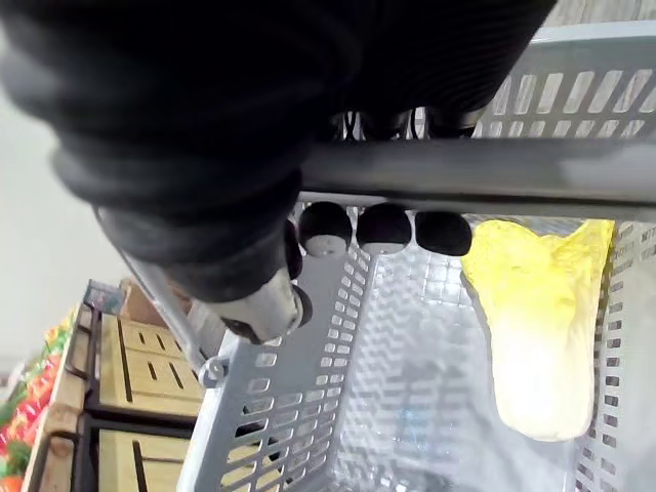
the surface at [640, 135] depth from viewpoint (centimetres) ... 18.2
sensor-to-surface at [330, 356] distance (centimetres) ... 27.0
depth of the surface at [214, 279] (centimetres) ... 6.9
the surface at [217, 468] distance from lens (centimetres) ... 16.6
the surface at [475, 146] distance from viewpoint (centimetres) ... 7.6
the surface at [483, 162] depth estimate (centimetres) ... 7.5
